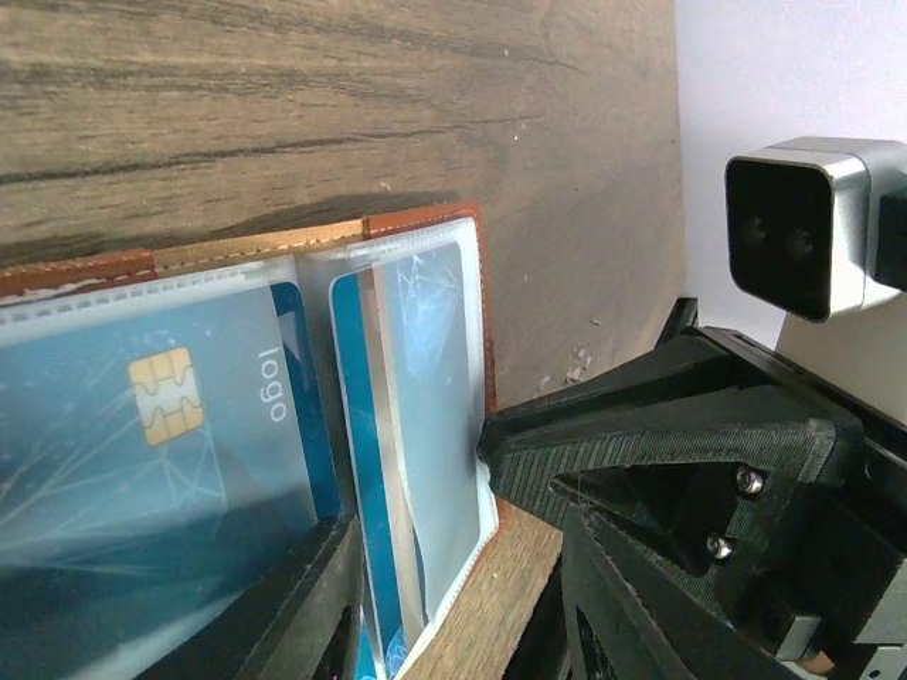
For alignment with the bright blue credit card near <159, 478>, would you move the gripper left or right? That's left.
